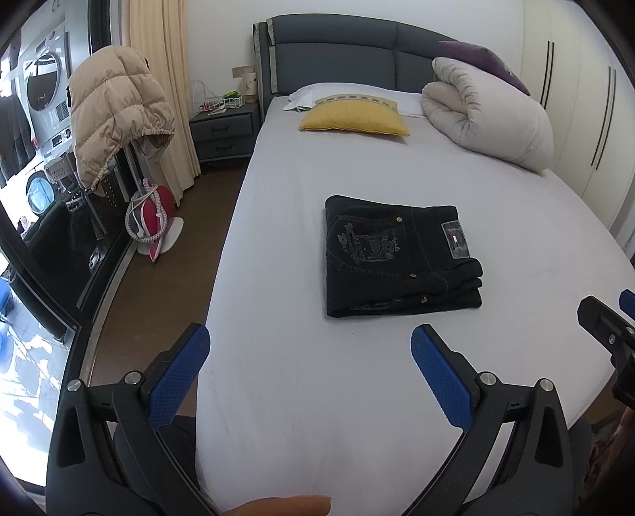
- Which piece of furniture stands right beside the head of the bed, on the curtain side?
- A dark nightstand with drawers
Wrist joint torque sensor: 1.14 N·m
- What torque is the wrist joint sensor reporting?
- The wrist joint torque sensor reads 1.14 N·m.
- Estimate depth: pixel [125, 392].
- 0.05 m
- What distance is the nightstand at [224, 130] from the camera at?
- 1.42 m
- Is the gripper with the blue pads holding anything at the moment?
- No, its jaws are open and empty
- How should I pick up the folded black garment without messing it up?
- Slide support under the whole stack and lift it level so the folds stay in place.
